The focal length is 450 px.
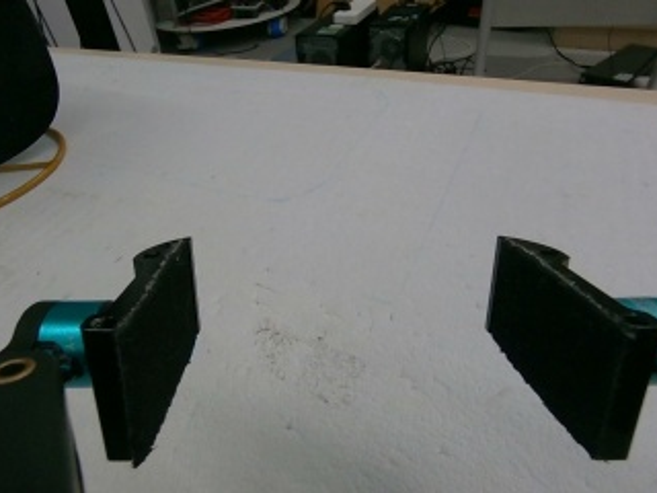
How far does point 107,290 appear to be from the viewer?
0.223 meters

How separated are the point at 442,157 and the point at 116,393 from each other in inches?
10.90

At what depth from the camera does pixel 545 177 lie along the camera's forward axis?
281 millimetres

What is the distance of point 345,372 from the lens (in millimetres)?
182

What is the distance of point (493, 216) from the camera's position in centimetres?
25.5

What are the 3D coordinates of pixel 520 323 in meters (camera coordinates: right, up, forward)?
(0.040, -0.016, 0.097)

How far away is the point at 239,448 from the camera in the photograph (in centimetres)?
15.9

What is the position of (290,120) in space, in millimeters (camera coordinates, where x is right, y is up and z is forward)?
(-32, 104, 367)

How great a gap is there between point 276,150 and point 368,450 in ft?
0.747

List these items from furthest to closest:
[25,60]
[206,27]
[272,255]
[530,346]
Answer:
[206,27], [25,60], [272,255], [530,346]

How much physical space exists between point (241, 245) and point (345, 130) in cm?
14.6

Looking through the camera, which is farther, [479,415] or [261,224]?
[261,224]

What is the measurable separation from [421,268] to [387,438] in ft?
0.299

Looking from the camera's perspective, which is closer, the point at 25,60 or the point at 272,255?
the point at 272,255

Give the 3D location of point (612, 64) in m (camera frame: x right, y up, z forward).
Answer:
(1.185, 0.762, 1.944)

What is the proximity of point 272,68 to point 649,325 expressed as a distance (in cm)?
45.8

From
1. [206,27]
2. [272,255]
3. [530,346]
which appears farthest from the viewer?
[206,27]

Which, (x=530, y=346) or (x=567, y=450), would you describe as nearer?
(x=530, y=346)

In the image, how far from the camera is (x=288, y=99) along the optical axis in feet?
1.312

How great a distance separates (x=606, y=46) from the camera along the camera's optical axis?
2.278 meters

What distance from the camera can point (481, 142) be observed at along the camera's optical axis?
319 millimetres

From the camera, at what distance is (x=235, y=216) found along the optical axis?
0.268 meters

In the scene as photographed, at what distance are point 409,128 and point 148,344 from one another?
0.993 feet
